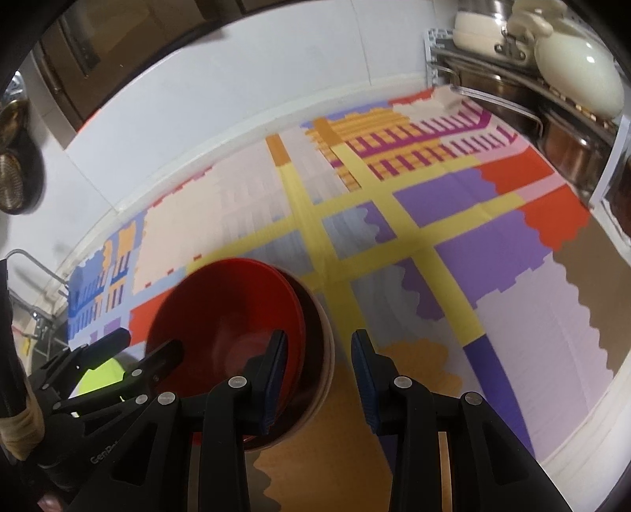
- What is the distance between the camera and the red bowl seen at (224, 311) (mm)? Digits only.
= 172
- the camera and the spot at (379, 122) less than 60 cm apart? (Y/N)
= Y
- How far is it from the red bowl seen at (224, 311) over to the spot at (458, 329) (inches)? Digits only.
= 7.1
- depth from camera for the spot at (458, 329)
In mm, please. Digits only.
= 166
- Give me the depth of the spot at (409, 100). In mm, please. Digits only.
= 361
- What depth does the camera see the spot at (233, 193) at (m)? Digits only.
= 0.330
